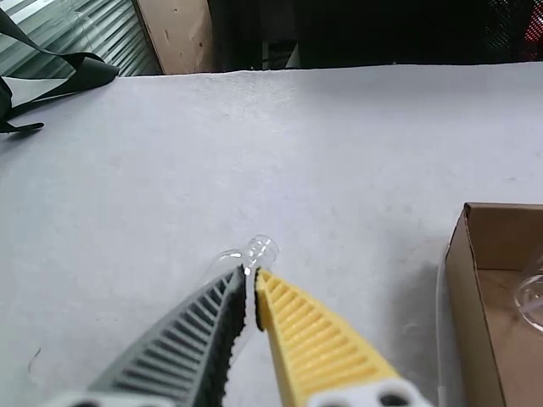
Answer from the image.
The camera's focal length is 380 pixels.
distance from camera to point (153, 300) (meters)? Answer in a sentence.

Along the camera's viewing axis, point (153, 300) is 0.277 meters out.

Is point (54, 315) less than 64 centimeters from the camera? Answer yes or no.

Yes

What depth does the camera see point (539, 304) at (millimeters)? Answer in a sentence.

Point (539, 304) appears at a camera distance of 246 millimeters.

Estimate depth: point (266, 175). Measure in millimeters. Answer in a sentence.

The distance from the camera to point (266, 175) is 362 millimeters.

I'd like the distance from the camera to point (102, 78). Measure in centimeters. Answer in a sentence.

The estimated depth of point (102, 78) from the camera is 54.1 centimeters.

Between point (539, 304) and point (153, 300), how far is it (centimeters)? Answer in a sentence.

The real-world distance between point (153, 300) and point (539, 304) is approximately 25.9 centimeters.

